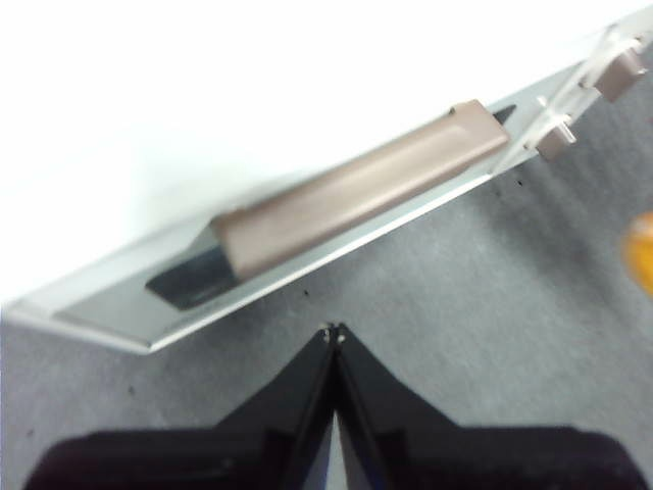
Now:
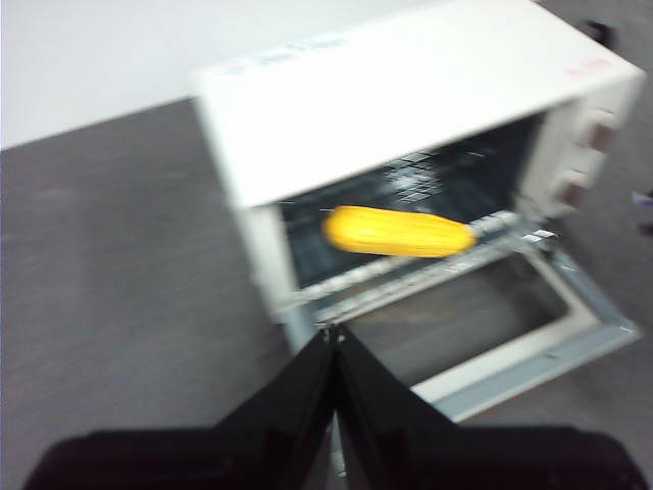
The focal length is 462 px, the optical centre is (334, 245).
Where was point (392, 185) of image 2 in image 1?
hidden
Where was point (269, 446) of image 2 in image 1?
on the gripper
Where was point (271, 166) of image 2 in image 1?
[60, 189]
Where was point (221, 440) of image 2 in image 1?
on the gripper
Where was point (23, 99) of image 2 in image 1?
out of view
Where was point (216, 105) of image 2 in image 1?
out of view
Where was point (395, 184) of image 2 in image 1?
hidden
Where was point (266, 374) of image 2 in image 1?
[135, 414]
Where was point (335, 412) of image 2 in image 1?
on the gripper
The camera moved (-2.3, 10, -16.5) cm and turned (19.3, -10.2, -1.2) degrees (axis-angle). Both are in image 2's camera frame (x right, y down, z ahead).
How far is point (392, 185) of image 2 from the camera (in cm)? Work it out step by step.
Match in image 1: hidden, so can't triangulate
Estimated depth ≈ 56.9 cm
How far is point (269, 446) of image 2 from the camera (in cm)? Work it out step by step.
Match in image 1: it moves with the camera, so can't triangulate
Estimated depth ≈ 5.8 cm
